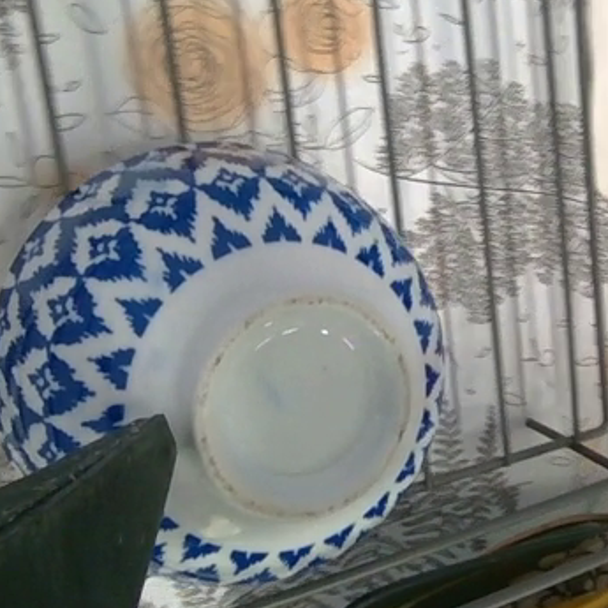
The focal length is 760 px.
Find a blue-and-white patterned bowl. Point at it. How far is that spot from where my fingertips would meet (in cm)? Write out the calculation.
Where the fingertips would meet: at (392, 435), depth ≈ 14.9 cm
Blue-and-white patterned bowl: at (215, 304), depth ≈ 15.4 cm
Ahead = object depth - fingertip depth = 15.4 - 14.9 = 0.5 cm
Right of the fingertips ≈ -3.6 cm
Down from the fingertips ≈ -2.6 cm
Straight-line distance = sqrt(ahead^2 + right^2 + down^2) = sqrt(0.5^2 + (-3.6)^2 + (-2.6)^2) = 4.5 cm
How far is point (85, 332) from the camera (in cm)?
15.2
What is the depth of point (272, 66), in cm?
22.7
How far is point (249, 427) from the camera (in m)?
0.155
